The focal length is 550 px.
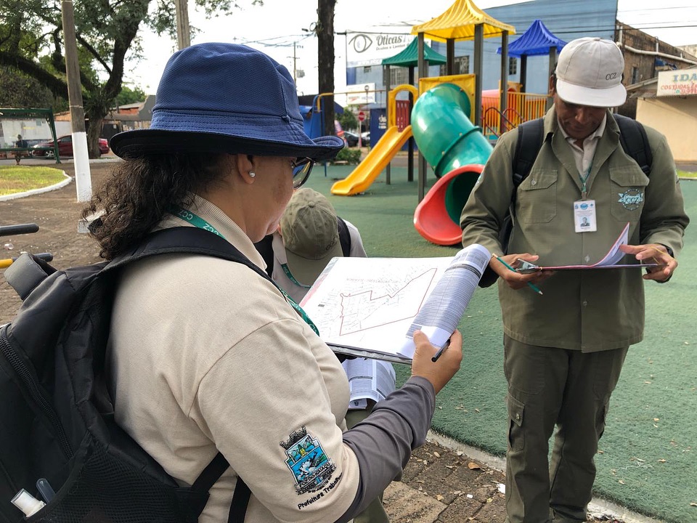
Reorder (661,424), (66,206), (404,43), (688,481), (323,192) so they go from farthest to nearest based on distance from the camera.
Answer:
(404,43) > (323,192) > (66,206) > (661,424) > (688,481)

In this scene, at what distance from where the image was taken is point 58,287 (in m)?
0.98

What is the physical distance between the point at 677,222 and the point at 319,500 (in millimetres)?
1979

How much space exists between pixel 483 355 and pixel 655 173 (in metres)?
2.12

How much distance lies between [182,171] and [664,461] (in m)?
2.76

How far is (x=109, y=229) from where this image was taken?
1112mm

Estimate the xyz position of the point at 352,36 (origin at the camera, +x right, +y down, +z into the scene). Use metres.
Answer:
(0.29, -16.50, 40.62)

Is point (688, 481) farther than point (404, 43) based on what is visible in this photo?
No

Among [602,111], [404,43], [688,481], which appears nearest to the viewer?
[602,111]

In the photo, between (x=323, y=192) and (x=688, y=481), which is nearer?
(x=688, y=481)

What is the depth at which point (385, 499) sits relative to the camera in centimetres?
261

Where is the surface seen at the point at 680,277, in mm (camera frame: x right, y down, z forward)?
(3533, 166, 5887)

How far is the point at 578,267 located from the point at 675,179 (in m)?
0.72

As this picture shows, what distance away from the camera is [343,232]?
255cm

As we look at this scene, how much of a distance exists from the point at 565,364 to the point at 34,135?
2598cm

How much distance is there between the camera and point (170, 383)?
0.92 meters

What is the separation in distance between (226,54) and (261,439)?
0.71 metres

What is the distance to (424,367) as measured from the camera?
1.24 m

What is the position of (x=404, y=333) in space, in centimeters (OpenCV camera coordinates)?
(13, 17, 130)

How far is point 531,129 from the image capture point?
2.27 metres

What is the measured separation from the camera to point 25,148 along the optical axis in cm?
2264

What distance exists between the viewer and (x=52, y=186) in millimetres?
14664

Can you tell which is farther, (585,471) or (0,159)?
(0,159)
